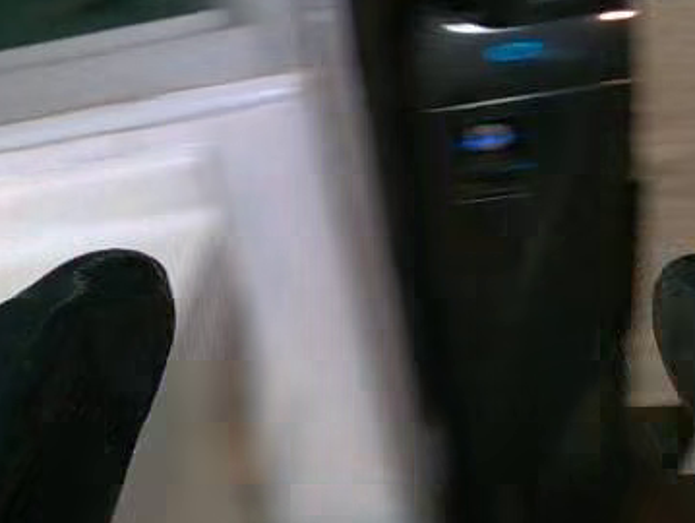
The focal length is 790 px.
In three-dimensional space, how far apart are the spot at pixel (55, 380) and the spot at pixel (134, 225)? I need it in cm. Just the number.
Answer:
25.8
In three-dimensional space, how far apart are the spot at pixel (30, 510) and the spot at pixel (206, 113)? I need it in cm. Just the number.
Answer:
26.5
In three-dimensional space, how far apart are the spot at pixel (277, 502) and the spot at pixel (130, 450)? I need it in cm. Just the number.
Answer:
29.7
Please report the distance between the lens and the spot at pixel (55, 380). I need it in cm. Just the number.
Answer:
7.1
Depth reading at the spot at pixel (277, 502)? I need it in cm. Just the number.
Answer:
37.7
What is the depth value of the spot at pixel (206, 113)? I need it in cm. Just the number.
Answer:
31.6
